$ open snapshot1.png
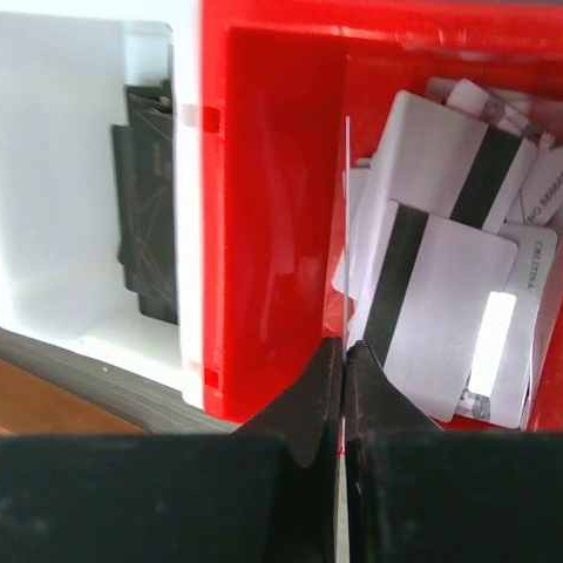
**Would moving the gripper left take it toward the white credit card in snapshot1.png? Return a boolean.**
False

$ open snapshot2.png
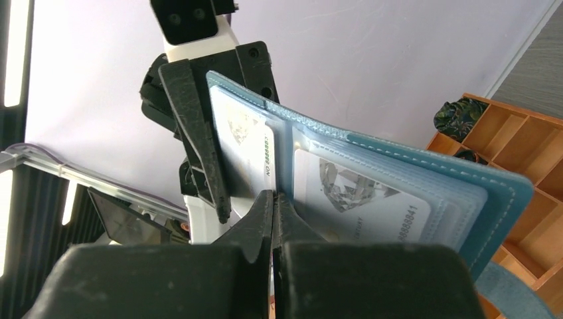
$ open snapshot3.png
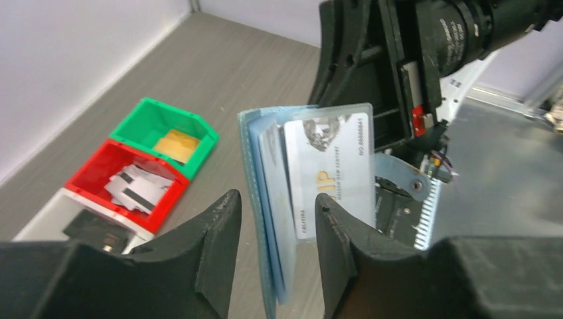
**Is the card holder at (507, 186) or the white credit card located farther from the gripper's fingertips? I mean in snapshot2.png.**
The card holder.

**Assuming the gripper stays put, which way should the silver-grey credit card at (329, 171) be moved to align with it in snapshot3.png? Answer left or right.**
Left.

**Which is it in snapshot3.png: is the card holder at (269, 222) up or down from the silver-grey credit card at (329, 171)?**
Down.

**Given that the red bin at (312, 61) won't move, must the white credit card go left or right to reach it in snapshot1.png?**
Left.

